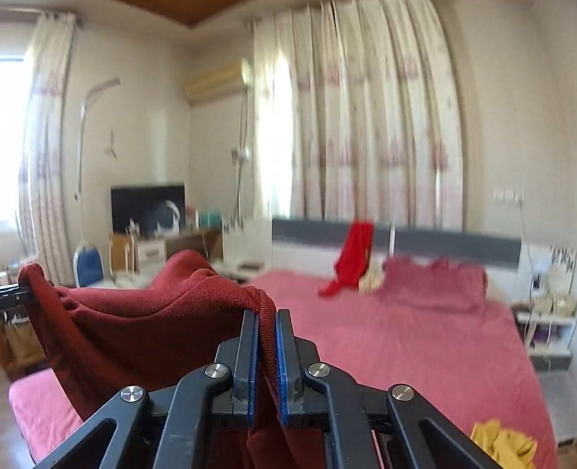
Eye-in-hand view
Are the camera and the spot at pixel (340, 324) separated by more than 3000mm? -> No.
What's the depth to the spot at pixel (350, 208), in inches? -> 81.7in or so.
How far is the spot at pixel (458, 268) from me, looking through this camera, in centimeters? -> The camera is 162.6cm from the spot at pixel (458, 268).
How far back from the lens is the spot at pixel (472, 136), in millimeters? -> 1627mm, roughly.
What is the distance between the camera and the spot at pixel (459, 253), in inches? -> Maybe 65.8in.
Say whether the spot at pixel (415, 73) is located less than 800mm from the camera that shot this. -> No.
